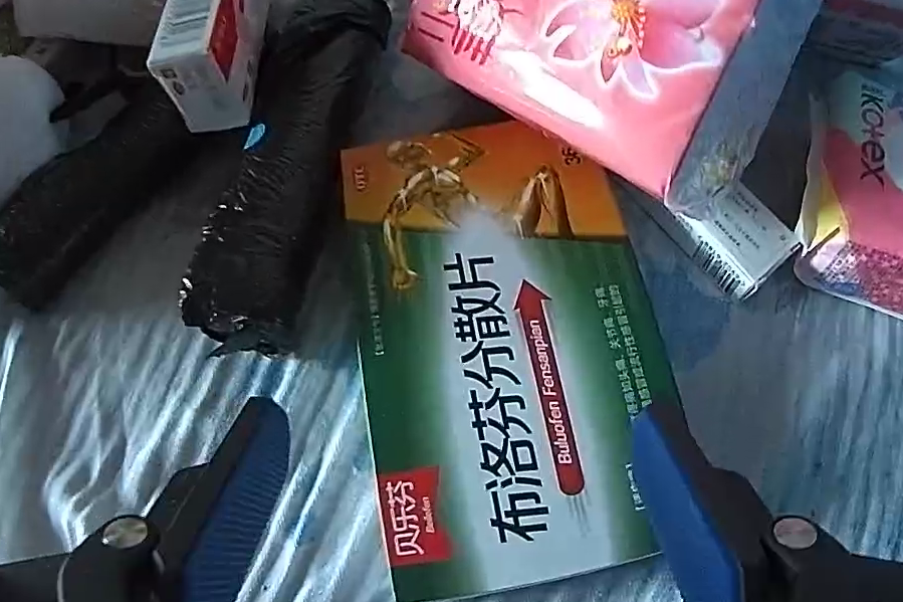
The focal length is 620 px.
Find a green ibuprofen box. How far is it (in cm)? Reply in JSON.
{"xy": [506, 375], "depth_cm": 16.3}
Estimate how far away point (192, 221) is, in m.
0.218
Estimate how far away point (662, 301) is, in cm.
19.1
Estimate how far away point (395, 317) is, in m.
0.173
